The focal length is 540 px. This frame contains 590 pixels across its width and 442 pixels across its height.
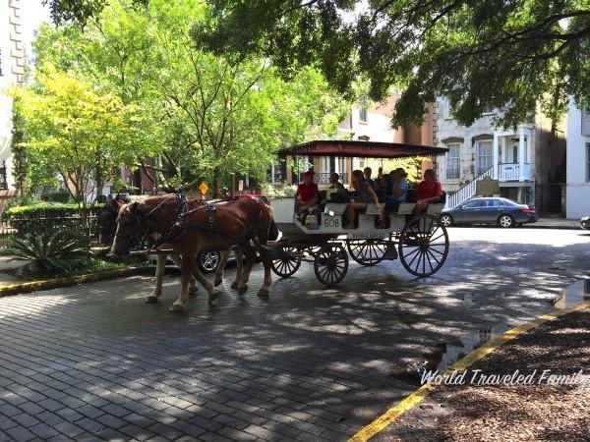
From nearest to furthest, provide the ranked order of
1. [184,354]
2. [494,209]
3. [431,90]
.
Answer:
[184,354], [431,90], [494,209]

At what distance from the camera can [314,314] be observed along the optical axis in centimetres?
795

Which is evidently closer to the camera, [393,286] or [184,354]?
[184,354]

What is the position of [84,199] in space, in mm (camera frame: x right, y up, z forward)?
(-5937, 595, 15070)

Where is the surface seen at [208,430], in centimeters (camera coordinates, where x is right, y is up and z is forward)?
(-67, -163, 414)

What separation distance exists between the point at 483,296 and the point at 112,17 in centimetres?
1330

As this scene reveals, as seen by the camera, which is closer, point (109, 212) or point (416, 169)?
point (109, 212)

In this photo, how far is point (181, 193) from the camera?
29.5 ft

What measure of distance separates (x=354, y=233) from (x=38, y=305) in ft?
19.5

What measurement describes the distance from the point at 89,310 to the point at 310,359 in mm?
4570

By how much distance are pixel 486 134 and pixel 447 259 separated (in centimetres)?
2313

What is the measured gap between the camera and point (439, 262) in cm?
1162

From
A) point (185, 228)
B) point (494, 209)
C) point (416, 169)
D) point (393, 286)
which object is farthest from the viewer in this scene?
point (416, 169)

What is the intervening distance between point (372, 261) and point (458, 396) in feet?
28.4

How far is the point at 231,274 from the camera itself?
12.6m

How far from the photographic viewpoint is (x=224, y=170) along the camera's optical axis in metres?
17.2

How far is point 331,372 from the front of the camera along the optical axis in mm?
5375

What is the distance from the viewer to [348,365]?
5.60 meters

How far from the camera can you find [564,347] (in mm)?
5555

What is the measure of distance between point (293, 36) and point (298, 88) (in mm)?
5641

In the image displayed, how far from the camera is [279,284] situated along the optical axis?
35.4 ft

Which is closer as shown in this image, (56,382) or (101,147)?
(56,382)

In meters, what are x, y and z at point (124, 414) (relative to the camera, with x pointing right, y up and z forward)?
(-1.43, -1.62, 4.50)
